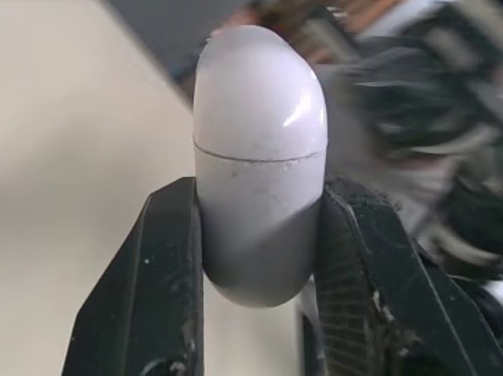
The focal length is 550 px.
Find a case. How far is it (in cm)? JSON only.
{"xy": [258, 162], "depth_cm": 7.8}
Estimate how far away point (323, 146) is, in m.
0.085
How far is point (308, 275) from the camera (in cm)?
8.5
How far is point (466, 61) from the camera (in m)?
0.218
